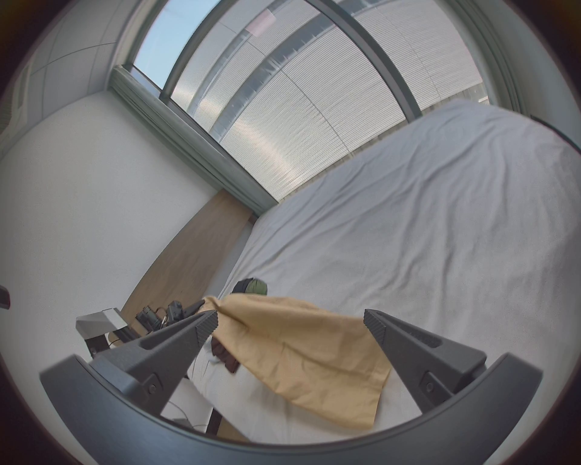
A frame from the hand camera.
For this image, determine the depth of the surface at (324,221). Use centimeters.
That's 70.2 centimeters.

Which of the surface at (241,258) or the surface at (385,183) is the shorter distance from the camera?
That would be the surface at (385,183).

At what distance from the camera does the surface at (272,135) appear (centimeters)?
Around 116.4 centimeters.

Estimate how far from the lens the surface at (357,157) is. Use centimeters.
Estimated at 95.0 centimeters.

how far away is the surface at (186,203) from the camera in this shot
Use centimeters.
Close to 118.8 centimeters.

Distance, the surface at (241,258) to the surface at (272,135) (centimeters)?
My estimate is 102.0 centimeters.

